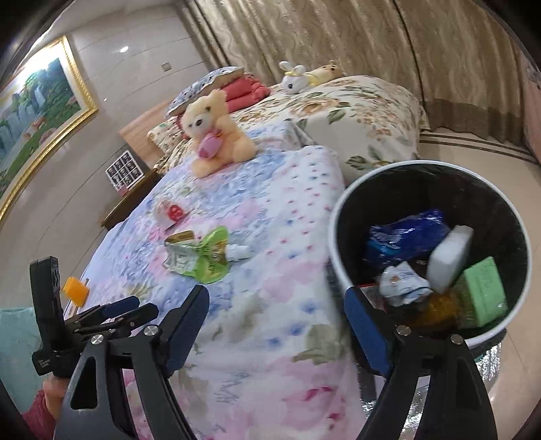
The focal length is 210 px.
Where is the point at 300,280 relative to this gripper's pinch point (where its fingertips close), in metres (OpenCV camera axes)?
(0.022, 0.008, 0.060)

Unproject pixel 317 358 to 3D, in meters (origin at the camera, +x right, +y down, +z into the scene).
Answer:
(0.032, 0.095, 0.133)

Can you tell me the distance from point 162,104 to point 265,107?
1.184 metres

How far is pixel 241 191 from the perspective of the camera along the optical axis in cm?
36.7

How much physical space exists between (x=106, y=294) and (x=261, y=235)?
1.282ft

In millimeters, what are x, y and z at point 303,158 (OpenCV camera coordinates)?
(51, -133, 359)

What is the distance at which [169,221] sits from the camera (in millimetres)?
380

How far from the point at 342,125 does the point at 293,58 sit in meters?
1.344

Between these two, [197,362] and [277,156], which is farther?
[277,156]

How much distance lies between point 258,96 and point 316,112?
0.691 metres

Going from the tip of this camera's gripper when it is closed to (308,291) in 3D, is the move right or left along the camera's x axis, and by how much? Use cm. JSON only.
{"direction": "right", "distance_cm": 2.9}

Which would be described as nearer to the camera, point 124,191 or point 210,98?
point 210,98

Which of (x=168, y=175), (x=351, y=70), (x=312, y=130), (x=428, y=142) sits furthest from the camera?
(x=351, y=70)

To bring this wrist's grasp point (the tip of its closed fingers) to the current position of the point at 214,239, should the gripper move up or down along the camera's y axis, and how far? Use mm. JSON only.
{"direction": "up", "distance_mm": 28}

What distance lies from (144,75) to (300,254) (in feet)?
6.862

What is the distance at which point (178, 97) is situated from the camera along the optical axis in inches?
40.00

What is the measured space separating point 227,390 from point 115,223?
132.0 cm

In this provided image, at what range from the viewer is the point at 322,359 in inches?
5.19

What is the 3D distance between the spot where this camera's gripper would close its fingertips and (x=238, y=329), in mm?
80

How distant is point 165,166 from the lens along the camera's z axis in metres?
1.268

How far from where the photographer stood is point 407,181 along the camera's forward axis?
0.201 m

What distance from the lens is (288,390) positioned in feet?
0.400

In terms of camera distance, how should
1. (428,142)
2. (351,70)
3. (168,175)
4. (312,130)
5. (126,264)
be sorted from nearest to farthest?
(126,264) → (312,130) → (168,175) → (428,142) → (351,70)

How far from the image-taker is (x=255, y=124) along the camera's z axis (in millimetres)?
743

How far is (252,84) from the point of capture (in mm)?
1074

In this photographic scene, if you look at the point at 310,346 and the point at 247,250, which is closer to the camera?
the point at 310,346

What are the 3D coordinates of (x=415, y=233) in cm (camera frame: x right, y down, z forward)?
(15.3, 0.1, 19.0)
